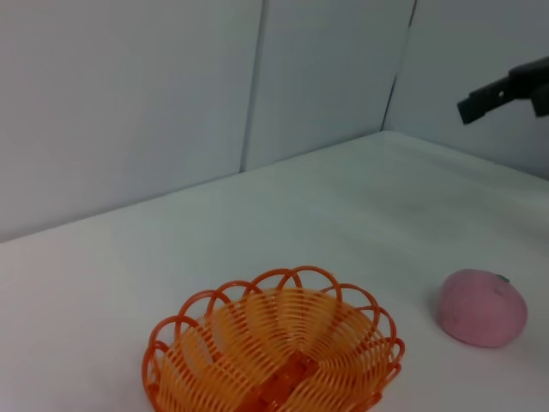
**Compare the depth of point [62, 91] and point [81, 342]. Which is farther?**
point [62, 91]

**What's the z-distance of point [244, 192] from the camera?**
57.2 cm

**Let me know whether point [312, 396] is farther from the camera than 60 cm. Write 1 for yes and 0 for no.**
0

